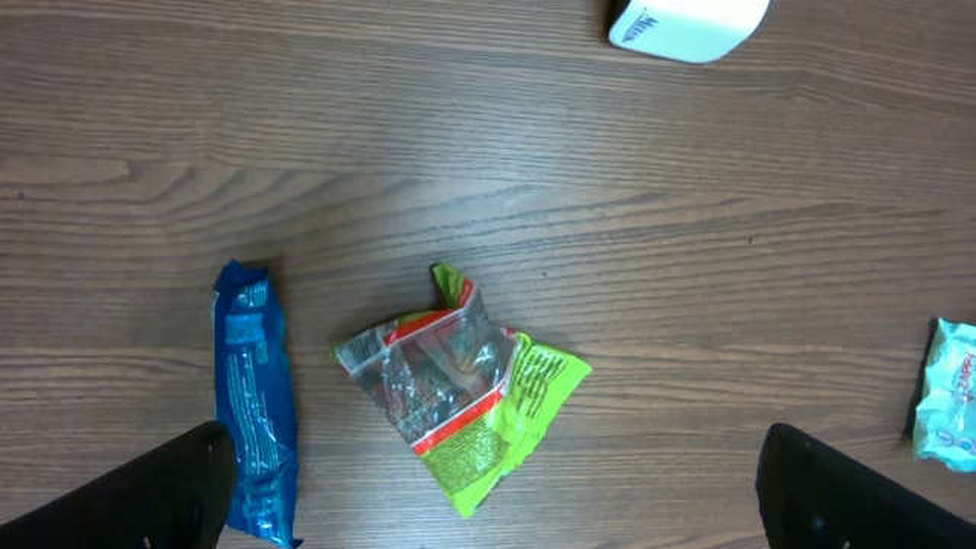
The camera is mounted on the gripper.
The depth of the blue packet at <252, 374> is 304mm.
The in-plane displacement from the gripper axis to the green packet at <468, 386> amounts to 13mm left and 136mm down.
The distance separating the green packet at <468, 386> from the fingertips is 233mm.
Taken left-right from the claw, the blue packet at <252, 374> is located 146mm left.
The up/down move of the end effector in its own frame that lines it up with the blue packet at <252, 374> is 116mm down.
